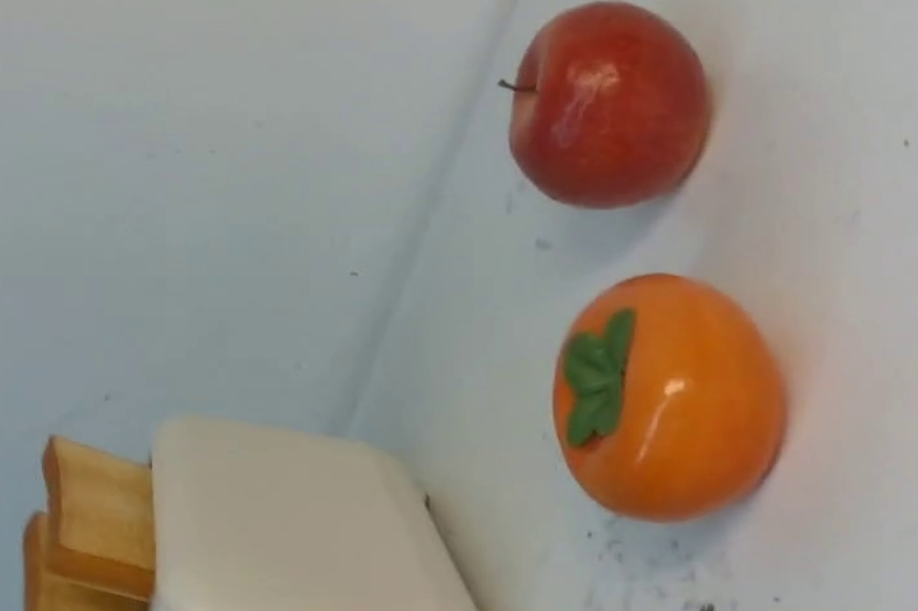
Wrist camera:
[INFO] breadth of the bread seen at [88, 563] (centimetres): 5.0
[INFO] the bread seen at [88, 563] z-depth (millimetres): 519
